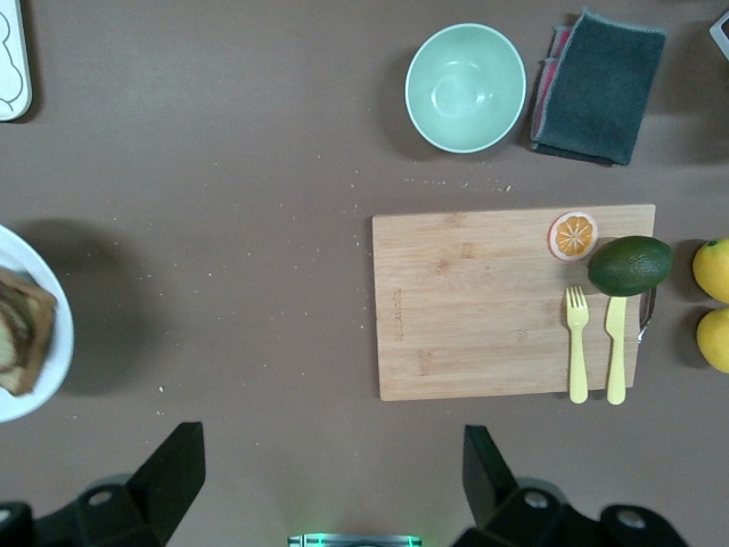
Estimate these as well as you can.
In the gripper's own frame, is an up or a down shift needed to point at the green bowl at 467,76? up
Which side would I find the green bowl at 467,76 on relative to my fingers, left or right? right
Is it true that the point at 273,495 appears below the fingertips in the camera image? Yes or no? yes
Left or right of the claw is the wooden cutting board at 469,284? right
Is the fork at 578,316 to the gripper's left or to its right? right
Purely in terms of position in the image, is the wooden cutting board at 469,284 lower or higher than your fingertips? higher
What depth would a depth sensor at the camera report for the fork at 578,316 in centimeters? 52.4 cm
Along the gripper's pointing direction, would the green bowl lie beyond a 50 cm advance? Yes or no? no
